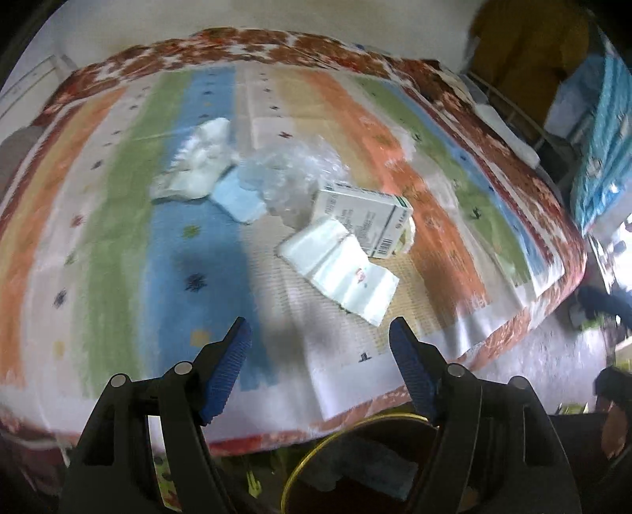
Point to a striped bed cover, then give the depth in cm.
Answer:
(118, 237), 21.2 cm

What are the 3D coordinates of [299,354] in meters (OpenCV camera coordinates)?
(-0.018, 0.082, 0.203)

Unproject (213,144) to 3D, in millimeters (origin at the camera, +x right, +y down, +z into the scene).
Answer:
(-124, -135, 240)

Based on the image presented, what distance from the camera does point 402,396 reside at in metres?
0.220

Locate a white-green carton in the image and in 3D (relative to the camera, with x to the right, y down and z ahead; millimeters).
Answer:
(363, 218), at (43, -42, 231)

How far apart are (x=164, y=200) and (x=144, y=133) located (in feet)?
0.680

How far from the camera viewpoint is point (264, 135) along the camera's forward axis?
1.143ft

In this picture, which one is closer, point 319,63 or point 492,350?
point 492,350

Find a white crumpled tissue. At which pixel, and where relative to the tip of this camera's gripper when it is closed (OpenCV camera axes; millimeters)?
(197, 166), offset (-133, -138, 96)

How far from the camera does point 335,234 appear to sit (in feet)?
0.759

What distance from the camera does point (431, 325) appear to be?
24.5 centimetres

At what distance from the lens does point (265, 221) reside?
0.881 feet

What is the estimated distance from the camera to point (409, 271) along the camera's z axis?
0.278m

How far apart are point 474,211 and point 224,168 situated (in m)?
0.433

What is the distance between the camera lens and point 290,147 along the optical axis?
0.794 ft

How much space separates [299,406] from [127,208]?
0.303m

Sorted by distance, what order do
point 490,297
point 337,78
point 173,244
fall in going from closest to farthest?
point 173,244 < point 490,297 < point 337,78

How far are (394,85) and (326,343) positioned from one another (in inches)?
36.95

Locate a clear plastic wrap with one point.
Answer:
[292, 174]

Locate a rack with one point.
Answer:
(505,101)

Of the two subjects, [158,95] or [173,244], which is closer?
[173,244]

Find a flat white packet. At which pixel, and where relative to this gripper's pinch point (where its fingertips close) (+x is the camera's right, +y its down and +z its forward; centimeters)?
(339, 269), offset (2.0, -2.7, 10.6)

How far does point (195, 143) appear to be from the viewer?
0.215 metres
